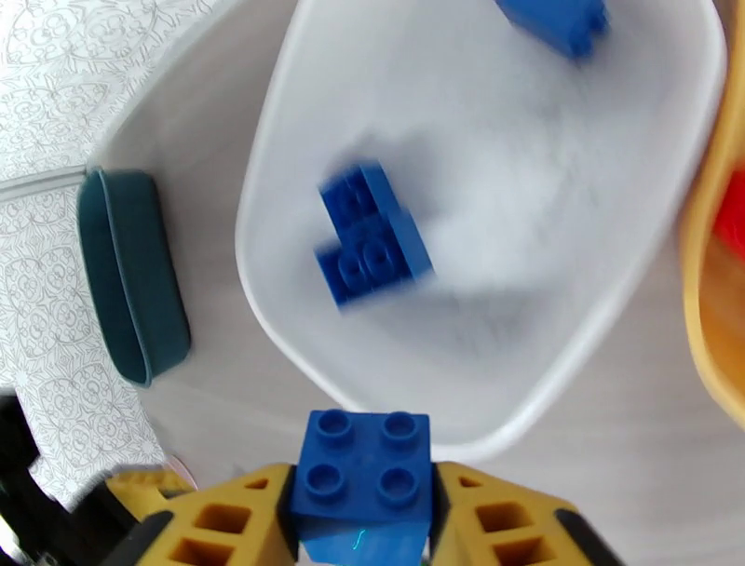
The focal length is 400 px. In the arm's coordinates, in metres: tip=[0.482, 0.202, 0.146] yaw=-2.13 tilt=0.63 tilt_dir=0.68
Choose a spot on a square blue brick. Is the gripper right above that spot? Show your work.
Square blue brick: pixel (366, 464)
Going straight down, the gripper lands at: (377, 483)
Offset right in the picture ≈ 0.001 m
Offset up in the picture ≈ 0.011 m
Picture right, in the arm's axes = (cos(yaw), sin(yaw)) = (cos(-2.13), sin(-2.13)) = (-0.531, -0.848)
Picture up, in the arm's axes = (-sin(yaw), cos(yaw)) = (0.848, -0.531)
Move = offset right * picture right + offset up * picture up = 0.001 * (-0.531, -0.848) + 0.011 * (0.848, -0.531) = (0.009, -0.007) m
Goal = tip + move = (0.482, 0.202) + (0.009, -0.007) = (0.491, 0.195) m
Length of the move = sqrt(0.009^2 + (-0.007)^2) = 0.011 m
Lined up (within 0.02 m)? 0.011 < 0.02, so yes
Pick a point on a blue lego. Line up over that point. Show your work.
Blue lego: pixel (564, 24)
Going straight down, the gripper lands at: (377, 483)
Offset right in the picture ≈ 0.028 m
Offset up in the picture ≈ 0.139 m
Picture right, in the arm's axes = (cos(yaw), sin(yaw)) = (cos(-2.13), sin(-2.13)) = (-0.531, -0.848)
Picture up, in the arm's axes = (-sin(yaw), cos(yaw)) = (0.848, -0.531)
Move = offset right * picture right + offset up * picture up = 0.028 * (-0.531, -0.848) + 0.139 * (0.848, -0.531) = (0.103, -0.098) m
Goal = tip + move = (0.482, 0.202) + (0.103, -0.098) = (0.585, 0.104) m
Length of the move = sqrt(0.103^2 + (-0.098)^2) = 0.142 m
Lined up already (within 0.02 m)? 0.142 >= 0.02, so no
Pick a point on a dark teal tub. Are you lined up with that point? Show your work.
Dark teal tub: pixel (133, 284)
Going straight down, the gripper lands at: (377, 483)
Offset right in the picture ≈ -0.318 m
Offset up in the picture ≈ -0.012 m, ignoring height (the point only appears above the landing spot because of the viewpoint)
Picture right, in the arm's axes = (cos(yaw), sin(yaw)) = (cos(-2.13), sin(-2.13)) = (-0.531, -0.848)
Picture up, in the arm's axes = (-sin(yaw), cos(yaw)) = (0.848, -0.531)
Move = offset right * picture right + offset up * picture up = -0.318 * (-0.531, -0.848) + (-0.012) * (0.848, -0.531) = (0.159, 0.276) m
Goal = tip + move = (0.482, 0.202) + (0.159, 0.276) = (0.641, 0.478) m
Length of the move = sqrt(0.159^2 + 0.276^2) = 0.319 m
Lined up (within 0.02 m)? 0.319 >= 0.02, so no
